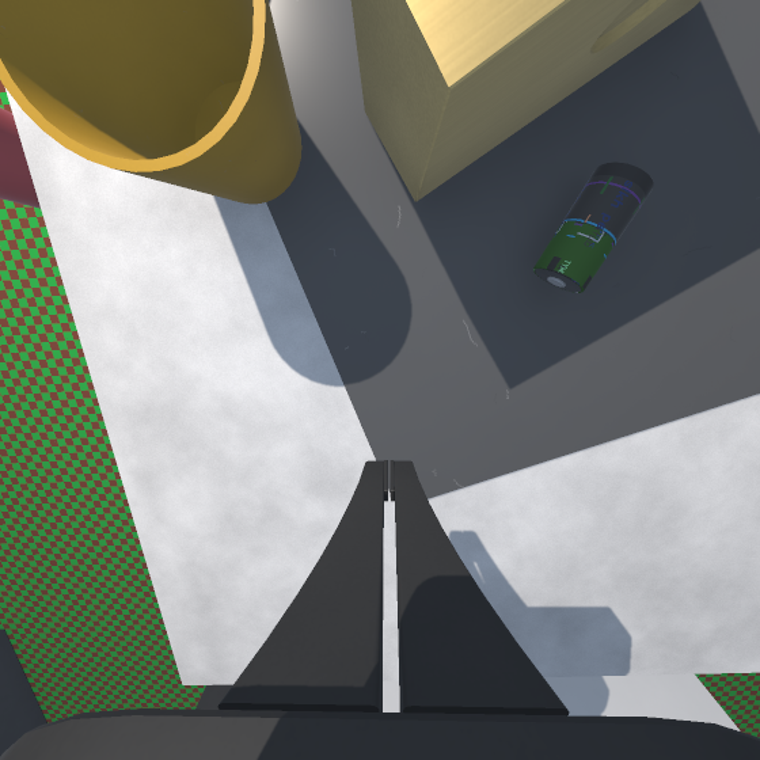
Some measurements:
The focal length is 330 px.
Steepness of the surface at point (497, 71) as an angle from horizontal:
90°
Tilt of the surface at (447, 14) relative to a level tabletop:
0°
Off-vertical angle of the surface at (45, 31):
8°
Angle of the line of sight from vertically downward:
15°
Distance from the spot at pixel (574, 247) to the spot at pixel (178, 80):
19 centimetres
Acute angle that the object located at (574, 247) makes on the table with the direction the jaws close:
61°
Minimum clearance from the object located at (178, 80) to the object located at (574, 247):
12 centimetres
